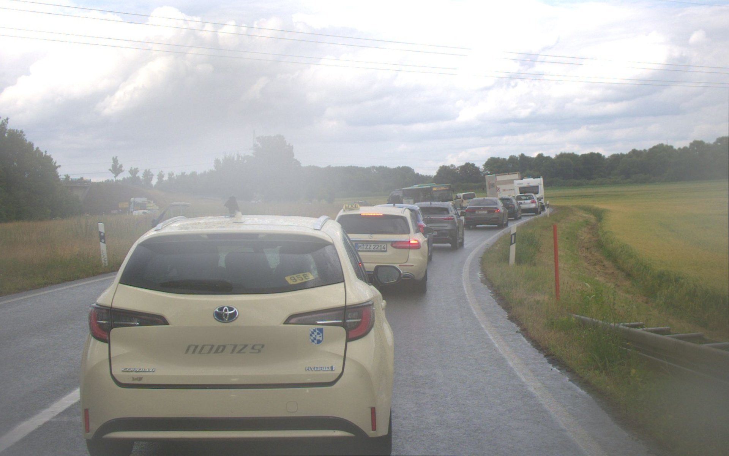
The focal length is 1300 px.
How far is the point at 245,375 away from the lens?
21.4 ft

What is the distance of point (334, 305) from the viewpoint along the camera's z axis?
669 cm

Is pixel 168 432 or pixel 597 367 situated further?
pixel 597 367

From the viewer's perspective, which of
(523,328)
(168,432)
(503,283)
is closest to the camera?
(168,432)

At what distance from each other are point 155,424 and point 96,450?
0.43 metres

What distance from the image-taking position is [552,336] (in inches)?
554

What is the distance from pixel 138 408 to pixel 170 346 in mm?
339

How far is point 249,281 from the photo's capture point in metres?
7.43

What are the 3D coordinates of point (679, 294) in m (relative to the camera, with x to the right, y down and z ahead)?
(6.58, 1.47, 27.01)

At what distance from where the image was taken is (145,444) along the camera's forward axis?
6521 mm

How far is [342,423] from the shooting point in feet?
21.5

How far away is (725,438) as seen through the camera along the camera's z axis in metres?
7.84

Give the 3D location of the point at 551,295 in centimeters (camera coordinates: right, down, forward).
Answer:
(291, 109, 1996)

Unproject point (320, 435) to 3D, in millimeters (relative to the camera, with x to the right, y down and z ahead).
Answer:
(-208, 1051, 6498)

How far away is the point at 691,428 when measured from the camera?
833cm

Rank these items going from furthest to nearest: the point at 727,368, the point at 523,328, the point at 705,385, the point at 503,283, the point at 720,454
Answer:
the point at 503,283
the point at 523,328
the point at 705,385
the point at 727,368
the point at 720,454

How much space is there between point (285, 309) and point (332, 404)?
53 centimetres

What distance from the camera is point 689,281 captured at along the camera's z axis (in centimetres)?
2910

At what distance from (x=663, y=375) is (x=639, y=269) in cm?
3005

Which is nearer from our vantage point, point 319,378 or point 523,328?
point 319,378

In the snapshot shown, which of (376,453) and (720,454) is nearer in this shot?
(376,453)

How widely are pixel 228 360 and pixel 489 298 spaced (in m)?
14.6

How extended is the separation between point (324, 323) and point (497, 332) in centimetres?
918
